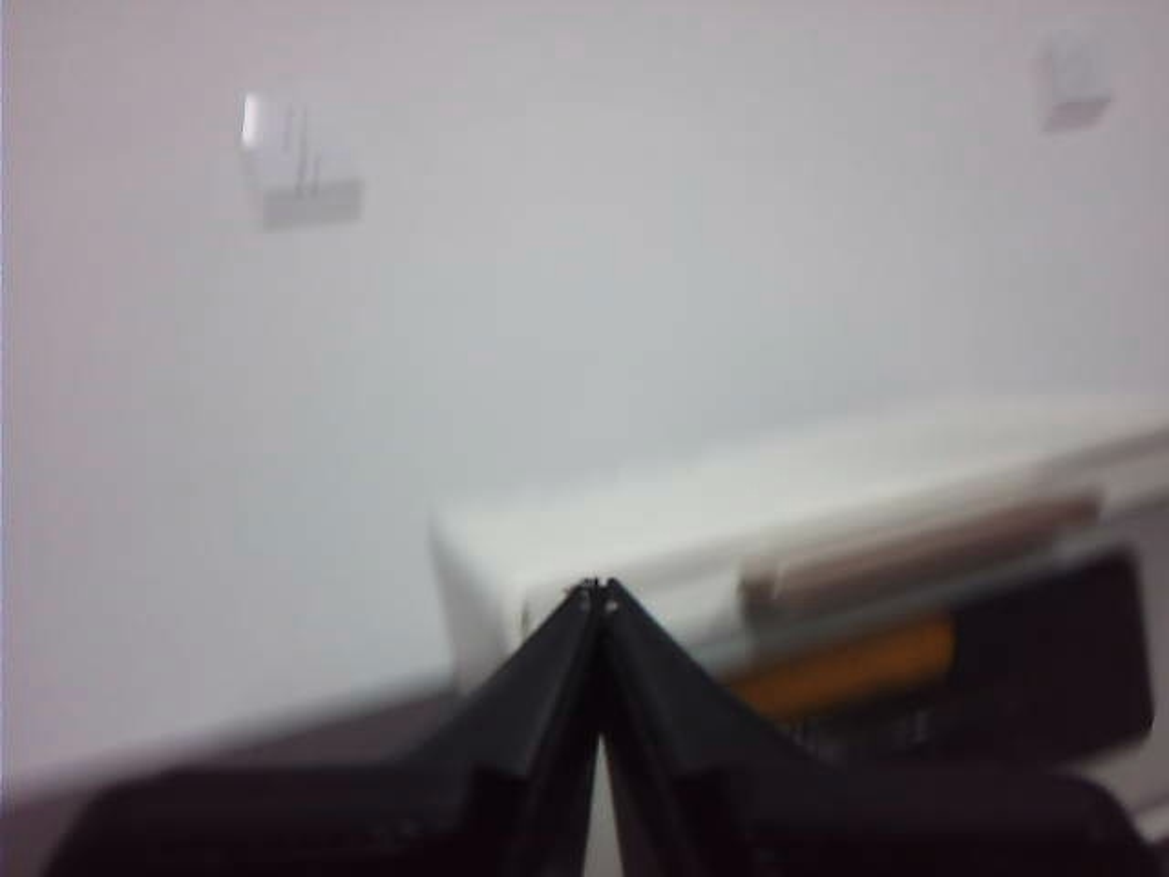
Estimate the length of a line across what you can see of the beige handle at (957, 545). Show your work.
Physical size ≈ 13.3 cm
Edge pixels: (742, 599), (1099, 511)
Size in the image = √((1099 − 742)² + (599 − 511)²) = 368 px
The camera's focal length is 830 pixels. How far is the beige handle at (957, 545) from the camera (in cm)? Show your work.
Distance from the camera = focal length × physical size ÷ size in the image = 830 × 13.3 ÷ 368 = 30.0 cm
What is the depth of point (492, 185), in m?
0.691
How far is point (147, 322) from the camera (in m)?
0.634
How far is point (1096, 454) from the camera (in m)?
0.335
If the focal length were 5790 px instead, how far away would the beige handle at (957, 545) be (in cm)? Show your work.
Distance from the camera = focal length × physical size ÷ size in the image = 5790 × 13.3 ÷ 368 = 209.3 cm
